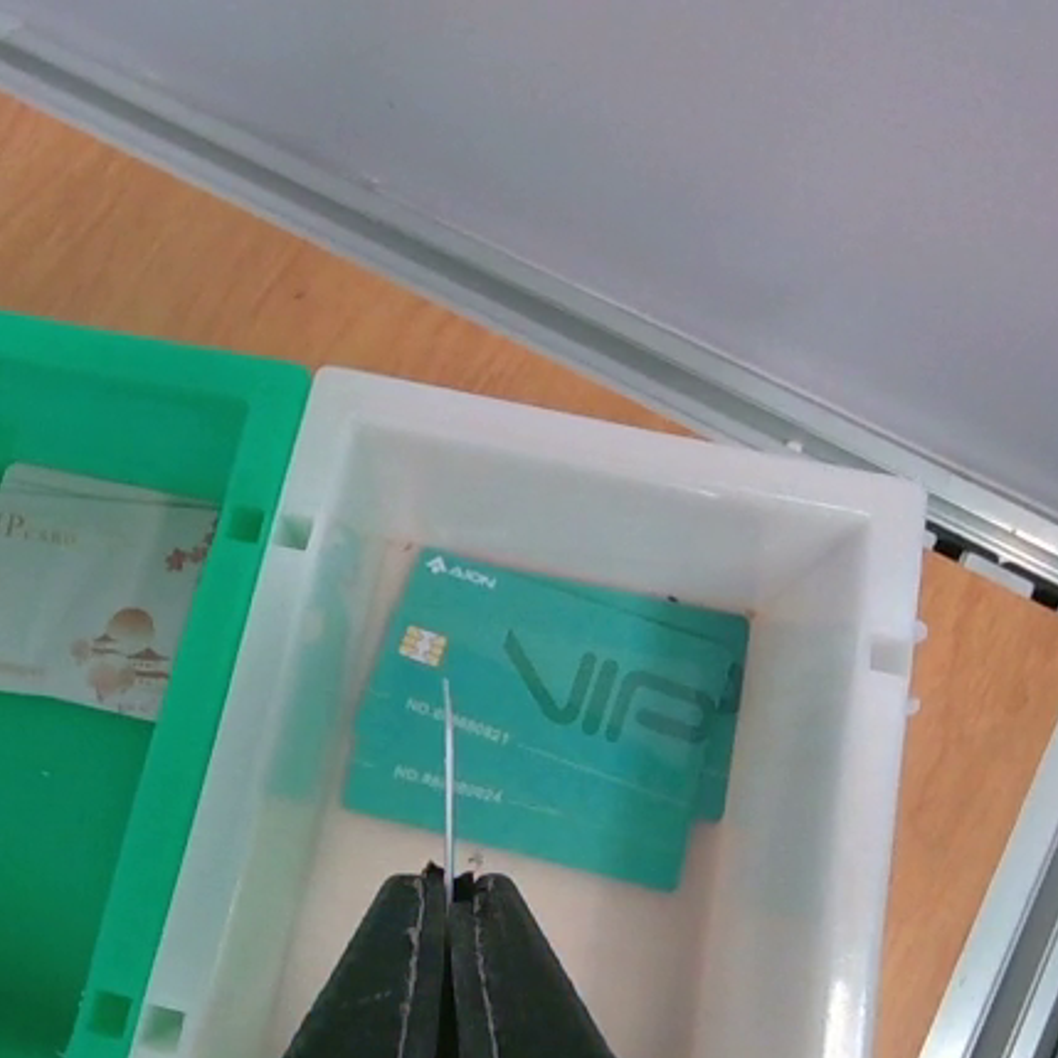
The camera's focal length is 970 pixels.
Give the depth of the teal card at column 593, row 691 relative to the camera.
About 24.6 centimeters from the camera.
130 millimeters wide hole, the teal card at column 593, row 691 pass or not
yep
